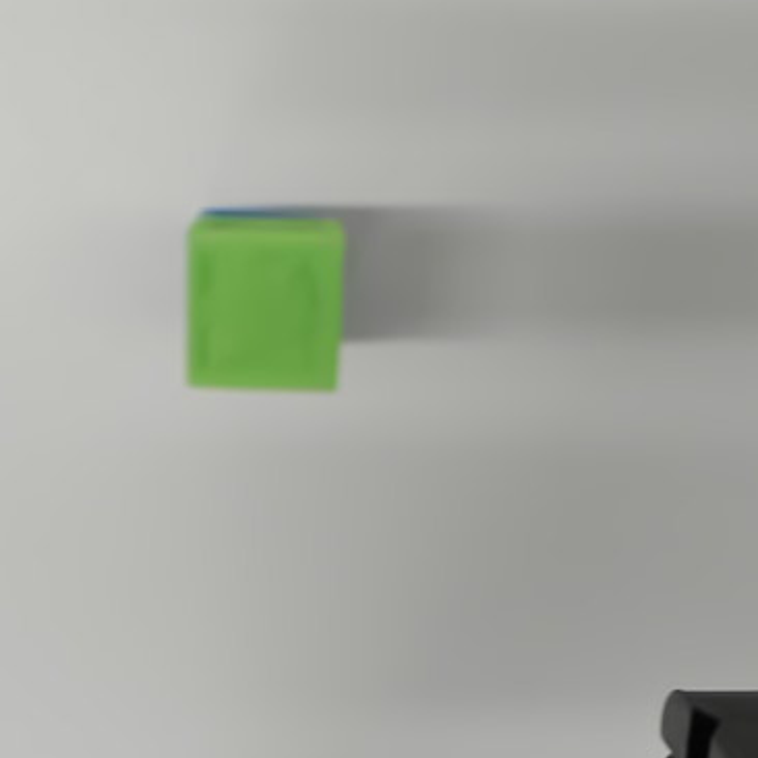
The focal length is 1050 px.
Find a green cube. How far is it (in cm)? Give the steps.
Location: (264, 276)
Edge pixels: (189, 302), (342, 302)
Size in the image = 342 - 189 = 153 px
Real size ≈ 5.3 cm
Depth = focal length · real size / size in the image = 1050 · 5.3 / 153 = 36.4 cm
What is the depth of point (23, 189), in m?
0.450
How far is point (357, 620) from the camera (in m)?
0.506
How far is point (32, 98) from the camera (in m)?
0.440
